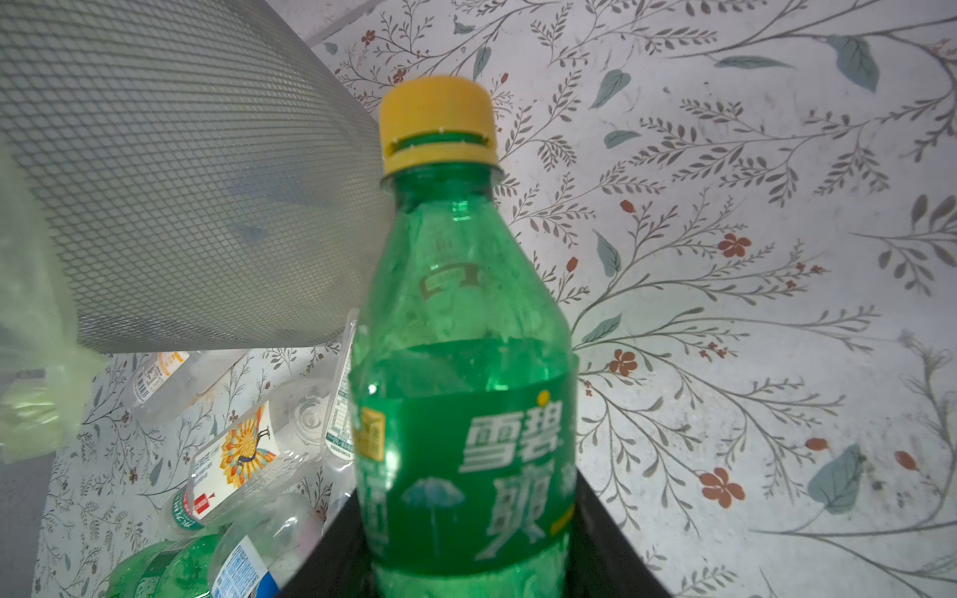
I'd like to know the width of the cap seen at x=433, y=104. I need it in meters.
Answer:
Close to 0.019m.
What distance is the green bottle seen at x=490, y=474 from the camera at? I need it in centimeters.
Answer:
Roughly 6.0cm from the viewpoint.
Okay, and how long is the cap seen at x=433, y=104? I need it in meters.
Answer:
Probably 0.027m.
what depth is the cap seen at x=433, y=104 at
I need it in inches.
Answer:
The camera is 2.9in from the cap seen at x=433, y=104.
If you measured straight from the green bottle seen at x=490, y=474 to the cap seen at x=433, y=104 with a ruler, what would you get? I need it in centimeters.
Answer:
About 7.2cm, straight-line.
